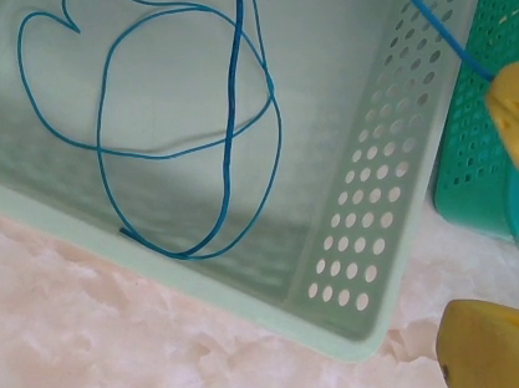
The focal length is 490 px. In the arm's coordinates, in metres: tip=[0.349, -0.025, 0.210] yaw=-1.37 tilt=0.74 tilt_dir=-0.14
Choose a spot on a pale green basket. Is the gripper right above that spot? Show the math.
Pale green basket: pixel (356, 213)
Where the gripper would land: (92, 278)
Offset right in the image ≈ 0.142 m
Offset up in the image ≈ 0.037 m
Image right, in the arm's axes = (cos(yaw), sin(yaw)) = (cos(-1.37), sin(-1.37)) = (0.199, -0.980)
Image up, in the arm's axes = (-sin(yaw), cos(yaw)) = (0.980, 0.199)
Move = offset right × image right + offset up × image up = 0.142 × (0.199, -0.980) + 0.037 × (0.980, 0.199) = (0.065, -0.132) m
New position = tip + move = (0.349, -0.025) + (0.065, -0.132) = (0.414, -0.157) m
Length of the move = √(0.065² + (-0.132)²) = 0.147 m
Lined up (within 0.02 m)? 0.147 ≥ 0.02, so no
